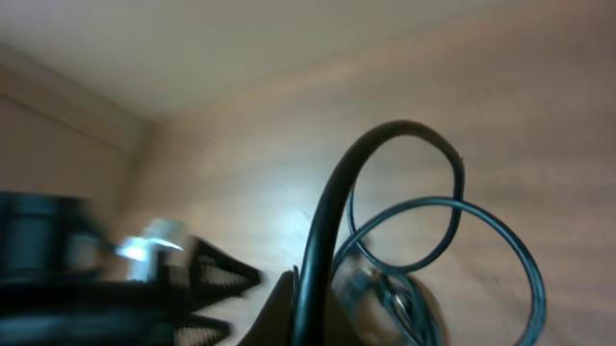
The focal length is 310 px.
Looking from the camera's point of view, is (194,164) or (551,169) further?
(194,164)

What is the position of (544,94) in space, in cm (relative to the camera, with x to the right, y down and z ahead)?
(28.4, -9.2, 36.6)

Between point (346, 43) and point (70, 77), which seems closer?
point (346, 43)

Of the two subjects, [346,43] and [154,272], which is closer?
[154,272]

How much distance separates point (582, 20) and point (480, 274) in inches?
12.96

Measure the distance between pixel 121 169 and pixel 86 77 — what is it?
0.831 feet

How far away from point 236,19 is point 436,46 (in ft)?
1.08

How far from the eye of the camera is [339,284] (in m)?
0.42

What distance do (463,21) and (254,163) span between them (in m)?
0.42

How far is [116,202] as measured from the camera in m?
0.85

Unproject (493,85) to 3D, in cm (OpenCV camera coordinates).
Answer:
(24.5, -11.4, 40.3)

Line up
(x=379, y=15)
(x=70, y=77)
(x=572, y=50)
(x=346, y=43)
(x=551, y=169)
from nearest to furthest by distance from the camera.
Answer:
1. (x=551, y=169)
2. (x=572, y=50)
3. (x=379, y=15)
4. (x=346, y=43)
5. (x=70, y=77)

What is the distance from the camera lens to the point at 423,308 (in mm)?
340

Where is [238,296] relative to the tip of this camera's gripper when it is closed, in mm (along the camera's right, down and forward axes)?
(-60, 77, 184)

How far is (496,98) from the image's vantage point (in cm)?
39.5

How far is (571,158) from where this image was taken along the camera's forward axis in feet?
1.08

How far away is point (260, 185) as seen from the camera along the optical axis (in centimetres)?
56.9

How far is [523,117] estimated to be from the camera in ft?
1.21

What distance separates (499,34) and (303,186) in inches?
13.99

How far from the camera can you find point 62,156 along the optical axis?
761 millimetres

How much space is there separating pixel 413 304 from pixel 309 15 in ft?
1.46

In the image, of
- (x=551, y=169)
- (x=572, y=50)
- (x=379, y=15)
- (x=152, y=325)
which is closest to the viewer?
(x=152, y=325)

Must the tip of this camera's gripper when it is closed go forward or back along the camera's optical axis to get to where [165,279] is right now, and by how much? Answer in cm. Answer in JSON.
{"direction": "forward", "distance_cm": 16.6}

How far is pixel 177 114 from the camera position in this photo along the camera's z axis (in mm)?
846

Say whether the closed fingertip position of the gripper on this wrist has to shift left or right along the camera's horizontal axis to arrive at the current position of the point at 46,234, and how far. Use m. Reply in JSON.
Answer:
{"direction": "left", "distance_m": 0.191}

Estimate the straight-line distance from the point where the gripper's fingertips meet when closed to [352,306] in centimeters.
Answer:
33.7

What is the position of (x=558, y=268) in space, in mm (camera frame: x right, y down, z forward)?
(248, 95, 302)
